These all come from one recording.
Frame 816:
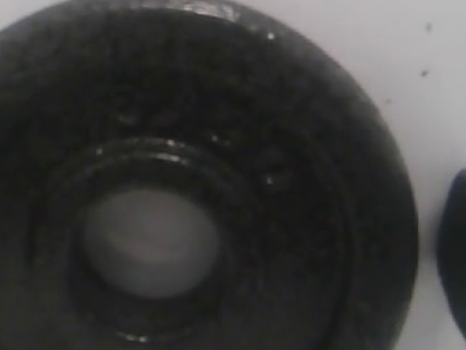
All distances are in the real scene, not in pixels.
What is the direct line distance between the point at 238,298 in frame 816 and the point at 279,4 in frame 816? 5.5 centimetres.
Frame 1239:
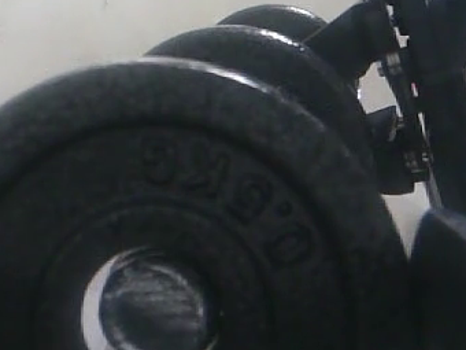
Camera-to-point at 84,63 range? 34.6 centimetres.
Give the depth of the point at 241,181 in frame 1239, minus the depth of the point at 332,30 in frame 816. -2.5 centimetres.
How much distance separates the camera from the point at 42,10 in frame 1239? 34.1 centimetres.
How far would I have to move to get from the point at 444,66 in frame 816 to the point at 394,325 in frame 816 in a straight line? 4.9 centimetres.
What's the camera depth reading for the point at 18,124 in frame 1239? 10.0 centimetres.
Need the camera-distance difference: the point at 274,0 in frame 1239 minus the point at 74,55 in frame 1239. 15.4 centimetres.
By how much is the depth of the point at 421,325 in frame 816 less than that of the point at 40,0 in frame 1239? 19.5 centimetres.
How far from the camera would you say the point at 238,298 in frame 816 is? 13.0 centimetres.
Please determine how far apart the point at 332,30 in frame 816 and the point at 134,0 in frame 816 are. 3.9 centimetres.
